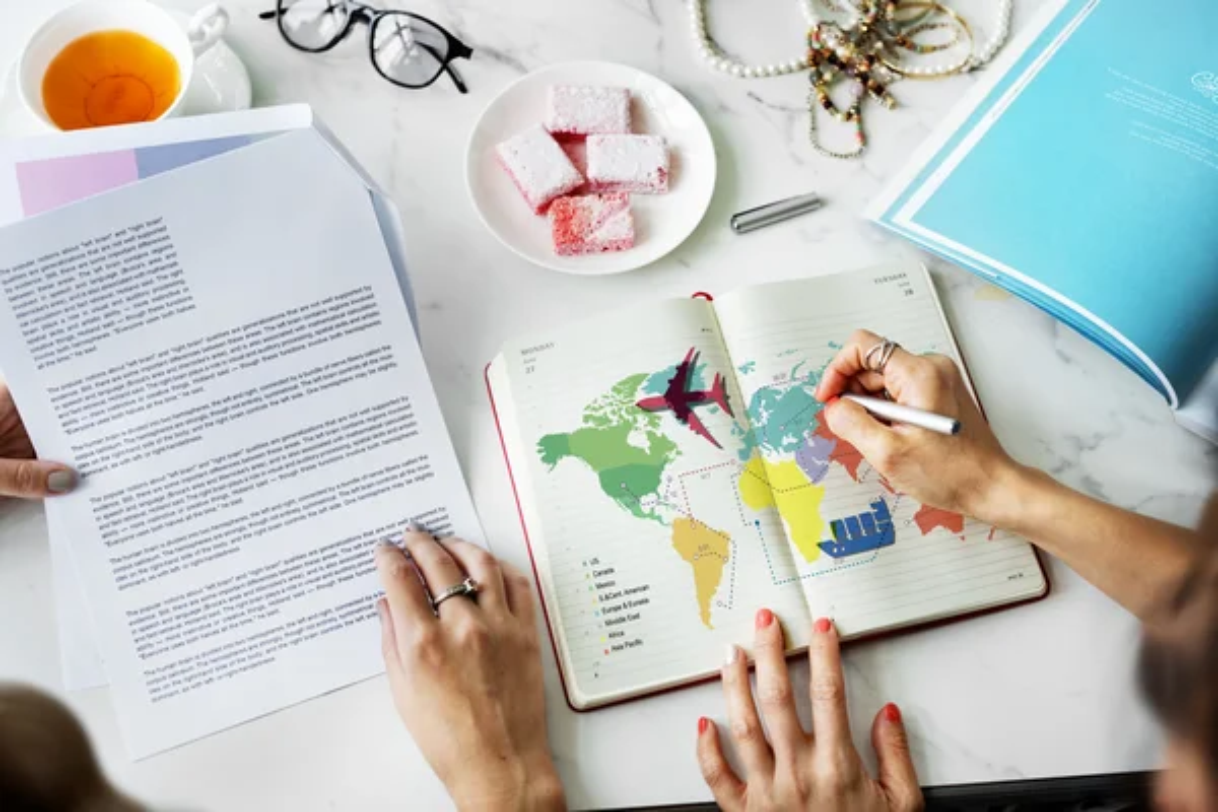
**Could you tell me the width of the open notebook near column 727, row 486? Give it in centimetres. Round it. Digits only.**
30

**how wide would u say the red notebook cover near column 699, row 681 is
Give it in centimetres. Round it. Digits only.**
30

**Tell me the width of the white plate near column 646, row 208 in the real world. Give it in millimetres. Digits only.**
151

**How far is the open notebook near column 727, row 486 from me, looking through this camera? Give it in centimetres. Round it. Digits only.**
91

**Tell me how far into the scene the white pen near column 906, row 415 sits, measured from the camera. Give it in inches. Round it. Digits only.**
35

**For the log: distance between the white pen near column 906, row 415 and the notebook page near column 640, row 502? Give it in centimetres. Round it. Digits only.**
16

